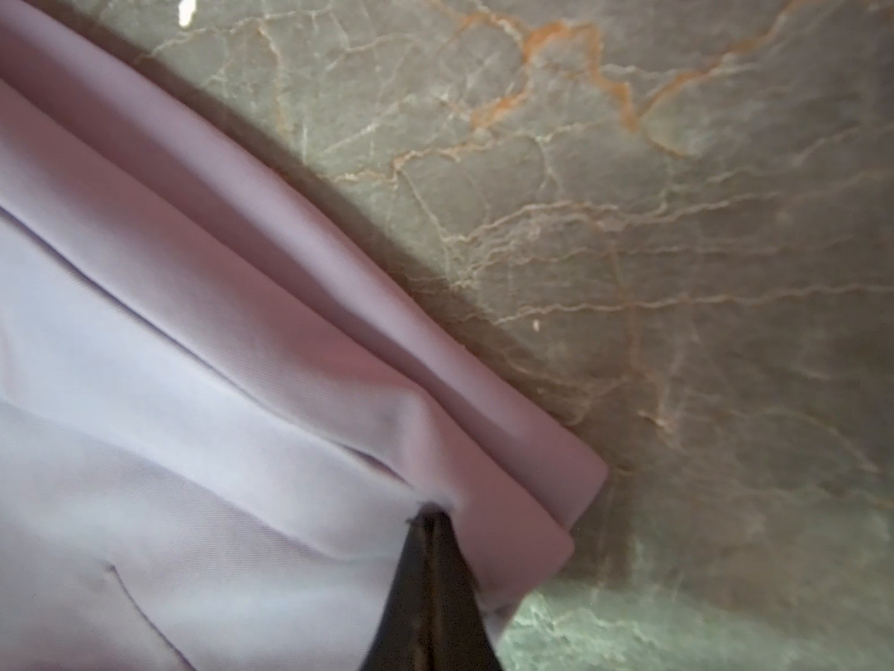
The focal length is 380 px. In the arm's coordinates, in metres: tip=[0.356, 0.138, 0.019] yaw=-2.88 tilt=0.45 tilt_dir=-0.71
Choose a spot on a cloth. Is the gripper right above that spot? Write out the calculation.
Cloth: pixel (187, 411)
Where the gripper would land: (428, 522)
Error right in the image ≈ -0.059 m
Error up in the image ≈ 0.030 m
Image right, in the arm's axes = (cos(yaw), sin(yaw)) = (cos(-2.88), sin(-2.88)) = (-0.966, -0.259)
Image up, in the arm's axes = (-sin(yaw), cos(yaw)) = (0.259, -0.966)
Move = error right × image right + error up × image up = -0.059 × (-0.966, -0.259) + 0.030 × (0.259, -0.966) = (0.065, -0.014) m
Goal = tip + move = (0.356, 0.138) + (0.065, -0.014) = (0.421, 0.124) m
Distance to move = √(0.065² + (-0.014)²) = 0.066 m
Lined up (within 0.02 m)? 0.066 ≥ 0.02, so no
